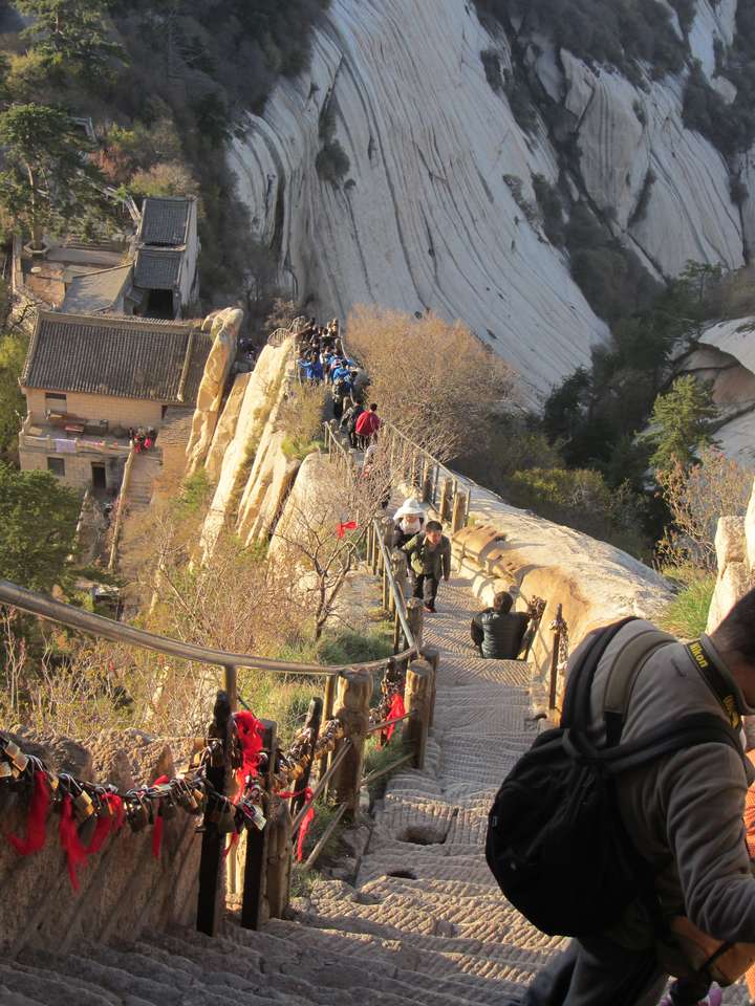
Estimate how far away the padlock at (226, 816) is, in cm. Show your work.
Opposite edges: (227, 800), (226, 834)
Actual size ≈ 9.6 cm
Size in the image = √((227 - 226)² + (834 - 800)²) = 34 px
Focal length ≈ 1070 px
Distance from the camera = focal length × actual size / size in the image = 1070 × 9.6 / 34 = 302.1 cm
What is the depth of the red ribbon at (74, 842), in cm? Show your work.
Opposite edges: (66, 795), (75, 889)
Actual size ≈ 22.1 cm
Size in the image = √((75 - 66)² + (889 - 795)²) = 94 px
Distance from the camera = focal length × actual size / size in the image = 1070 × 22.1 / 94 = 251.6 cm
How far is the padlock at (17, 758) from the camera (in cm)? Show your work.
Opposite edges: (5, 741), (26, 768)
Actual size ≈ 7.3 cm
Size in the image = √((26 - 5)² + (768 - 741)²) = 34 px
Distance from the camera = focal length × actual size / size in the image = 1070 × 7.3 / 34 = 229.7 cm
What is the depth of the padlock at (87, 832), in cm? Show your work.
Opposite edges: (93, 814), (85, 846)
Actual size ≈ 7.9 cm
Size in the image = √((93 - 85)² + (846 - 814)²) = 33 px
Distance from the camera = focal length × actual size / size in the image = 1070 × 7.9 / 33 = 256.2 cm
